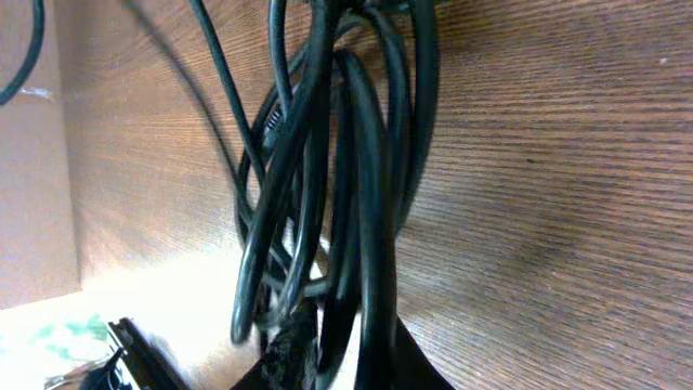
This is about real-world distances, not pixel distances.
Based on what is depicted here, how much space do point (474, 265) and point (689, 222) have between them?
0.06 meters

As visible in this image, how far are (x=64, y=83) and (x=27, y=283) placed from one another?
0.39 meters

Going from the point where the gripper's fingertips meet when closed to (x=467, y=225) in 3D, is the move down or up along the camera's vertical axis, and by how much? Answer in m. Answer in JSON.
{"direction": "up", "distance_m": 0.024}

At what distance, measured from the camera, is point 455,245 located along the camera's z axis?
0.410 ft

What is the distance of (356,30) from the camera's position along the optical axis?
147 mm

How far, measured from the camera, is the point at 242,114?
20.3 cm

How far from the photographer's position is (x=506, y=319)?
114 mm

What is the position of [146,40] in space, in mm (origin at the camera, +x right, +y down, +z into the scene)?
(-183, -142, 324)

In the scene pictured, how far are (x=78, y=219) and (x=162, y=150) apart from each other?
1.605ft

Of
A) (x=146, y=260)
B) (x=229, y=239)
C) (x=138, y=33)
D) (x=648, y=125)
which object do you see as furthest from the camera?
(x=146, y=260)

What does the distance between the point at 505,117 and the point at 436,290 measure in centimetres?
6.6

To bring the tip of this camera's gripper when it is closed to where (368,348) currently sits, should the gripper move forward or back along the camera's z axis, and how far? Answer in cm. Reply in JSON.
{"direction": "back", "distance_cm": 2.9}

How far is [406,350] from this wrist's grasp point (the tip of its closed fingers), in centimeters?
3.2

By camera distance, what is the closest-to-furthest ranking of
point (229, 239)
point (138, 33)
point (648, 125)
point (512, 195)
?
point (648, 125)
point (512, 195)
point (229, 239)
point (138, 33)

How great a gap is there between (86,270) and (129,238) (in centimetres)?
33.1

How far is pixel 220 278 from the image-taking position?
26.0cm

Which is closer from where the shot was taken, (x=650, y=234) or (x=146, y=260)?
(x=650, y=234)

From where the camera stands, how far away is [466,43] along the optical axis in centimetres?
11.6

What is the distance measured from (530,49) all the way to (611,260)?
0.06 metres

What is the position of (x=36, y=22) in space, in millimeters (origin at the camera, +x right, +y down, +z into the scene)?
(-568, -316, 645)

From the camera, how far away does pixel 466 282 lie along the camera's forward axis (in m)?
0.12

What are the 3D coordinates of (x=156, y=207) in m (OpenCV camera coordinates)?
(-0.185, 0.014, 0.345)

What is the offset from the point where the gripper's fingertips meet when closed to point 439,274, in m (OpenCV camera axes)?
(0.036, -0.005, 0.035)

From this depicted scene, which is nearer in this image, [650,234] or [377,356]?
[377,356]

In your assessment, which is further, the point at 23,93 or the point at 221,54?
the point at 23,93

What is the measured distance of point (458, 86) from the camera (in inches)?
4.68

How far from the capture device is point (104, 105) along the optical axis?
45.3 cm
